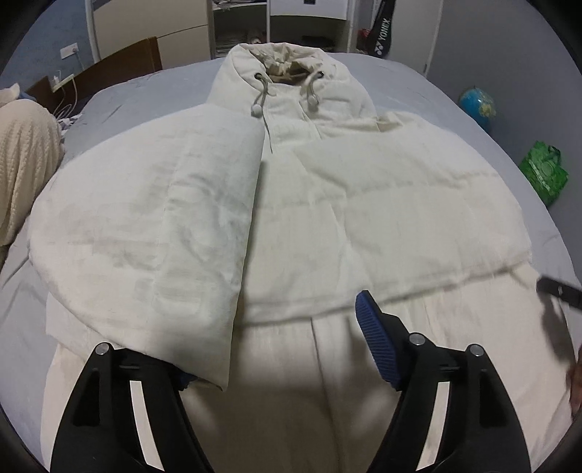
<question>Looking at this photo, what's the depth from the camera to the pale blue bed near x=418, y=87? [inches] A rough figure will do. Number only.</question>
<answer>21</answer>
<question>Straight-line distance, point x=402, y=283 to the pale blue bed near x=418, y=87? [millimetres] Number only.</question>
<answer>748</answer>
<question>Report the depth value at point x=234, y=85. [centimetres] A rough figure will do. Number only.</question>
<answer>26</answer>
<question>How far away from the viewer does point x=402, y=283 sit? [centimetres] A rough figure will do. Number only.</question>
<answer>16</answer>
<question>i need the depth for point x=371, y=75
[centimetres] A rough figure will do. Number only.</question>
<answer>55</answer>
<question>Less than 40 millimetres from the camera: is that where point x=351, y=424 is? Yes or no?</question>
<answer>no</answer>
